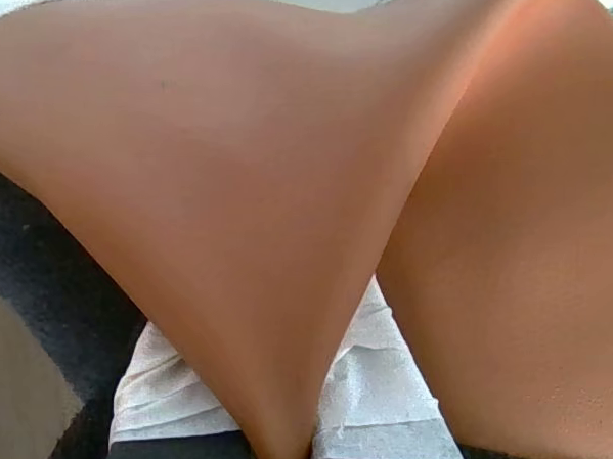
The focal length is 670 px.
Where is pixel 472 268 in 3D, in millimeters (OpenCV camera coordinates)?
(32, 8, 137)

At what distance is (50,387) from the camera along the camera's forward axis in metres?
0.773

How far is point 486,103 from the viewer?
0.139 meters

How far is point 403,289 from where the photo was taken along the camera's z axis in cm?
13.5

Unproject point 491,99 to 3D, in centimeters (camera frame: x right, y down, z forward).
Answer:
(3.6, -2.6, 13.9)

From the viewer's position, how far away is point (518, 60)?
5.50 inches

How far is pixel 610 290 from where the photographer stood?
0.134 metres

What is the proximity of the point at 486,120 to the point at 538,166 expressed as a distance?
14 millimetres

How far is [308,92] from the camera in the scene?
0.123 m

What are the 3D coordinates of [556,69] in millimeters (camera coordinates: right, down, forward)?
(48, -32, 141)

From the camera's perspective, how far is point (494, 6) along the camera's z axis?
0.444 feet

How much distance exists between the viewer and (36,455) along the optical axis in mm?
742

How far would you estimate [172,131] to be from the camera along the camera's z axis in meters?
0.119

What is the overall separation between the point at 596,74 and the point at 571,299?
0.045 m
